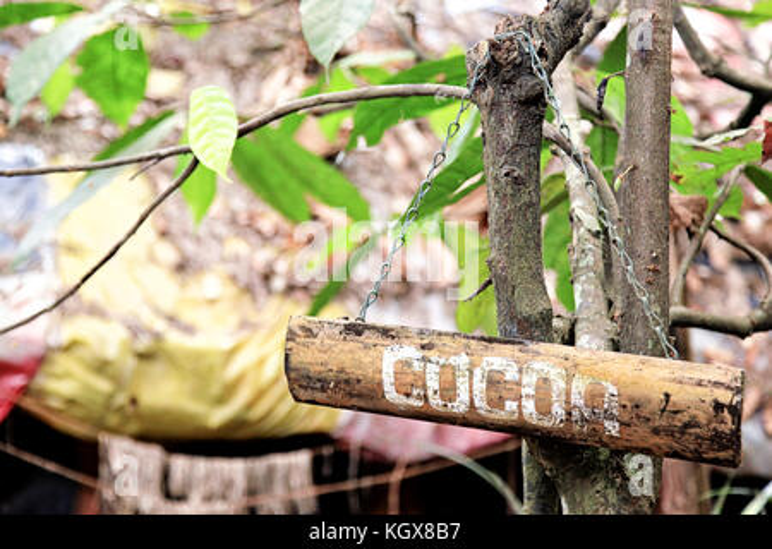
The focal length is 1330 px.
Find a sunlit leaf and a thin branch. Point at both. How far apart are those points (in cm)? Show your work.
Sunlit leaf: pixel (114, 72), depth ≈ 145.2 cm
Thin branch: pixel (700, 237), depth ≈ 133.6 cm
Offset in the image plane ≈ 64.2 cm
Depth offset = 145.2 − 133.6 = 11.6 cm
Distance = √(offset in the image plane² + depth offset²) = √(64.2² + 11.6²) = 65.2 cm
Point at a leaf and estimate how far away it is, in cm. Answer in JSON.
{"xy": [100, 177], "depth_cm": 124.6}
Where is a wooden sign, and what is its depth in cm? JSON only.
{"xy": [518, 386], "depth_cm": 106.3}
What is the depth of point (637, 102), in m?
1.186
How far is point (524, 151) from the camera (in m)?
1.105
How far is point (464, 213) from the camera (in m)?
1.507
